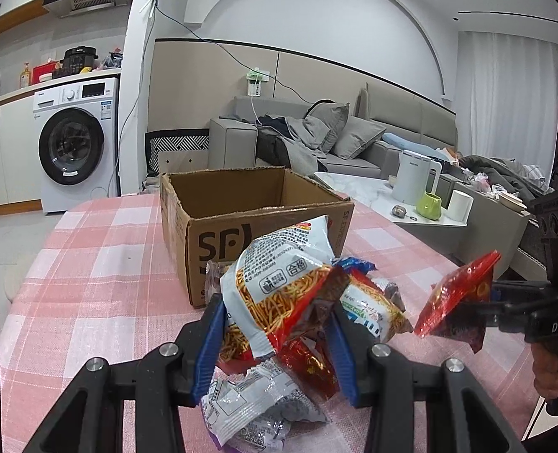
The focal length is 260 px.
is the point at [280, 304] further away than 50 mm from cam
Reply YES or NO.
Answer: YES
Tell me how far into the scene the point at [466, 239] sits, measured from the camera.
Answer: 140.0 cm
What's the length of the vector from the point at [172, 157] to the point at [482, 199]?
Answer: 278.7 cm
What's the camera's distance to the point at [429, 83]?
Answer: 332.1 cm
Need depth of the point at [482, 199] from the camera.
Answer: 128.2 cm
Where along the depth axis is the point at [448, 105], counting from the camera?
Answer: 360.1 cm
